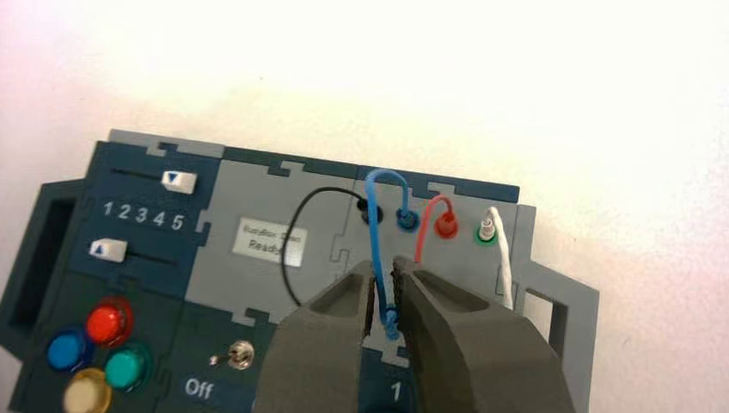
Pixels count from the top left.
(1) What's the range from the camera to the blue socket @ (406, 220)?
Solution: It's about 8.5 inches away.
(2) Checking: how far is the surface at (214, 370) from my camera right now?
Solution: It's about 9.0 inches away.
(3) The surface at (120, 240) and the surface at (482, 156): which of them is farther from the lens?
Solution: Looks like the surface at (482, 156).
(4) Between the surface at (104, 278) and the surface at (506, 91), which is further from where the shot was taken?
Solution: My answer is the surface at (506, 91).
(5) Has the surface at (144, 135) got more than 18 inches of space between it and the camera?
Solution: No.
(6) I'd like the distance from the camera to the surface at (317, 265).
Solution: The surface at (317, 265) sits about 9.1 inches away.
